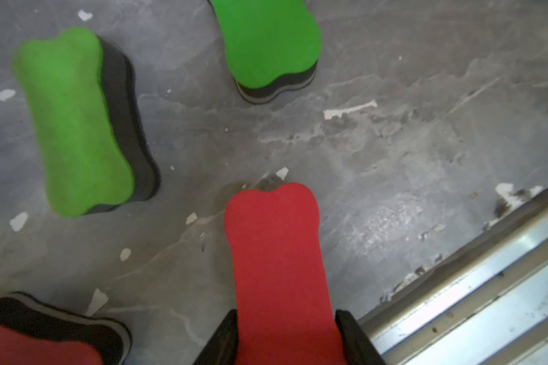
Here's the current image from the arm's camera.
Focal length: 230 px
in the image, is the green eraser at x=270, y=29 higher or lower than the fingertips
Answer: Higher.
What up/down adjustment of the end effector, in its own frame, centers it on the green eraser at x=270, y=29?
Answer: Up by 10.3 centimeters.
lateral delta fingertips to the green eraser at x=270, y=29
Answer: Left by 0.6 centimeters.
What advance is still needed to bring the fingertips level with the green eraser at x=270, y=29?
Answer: ~4.9 centimeters.
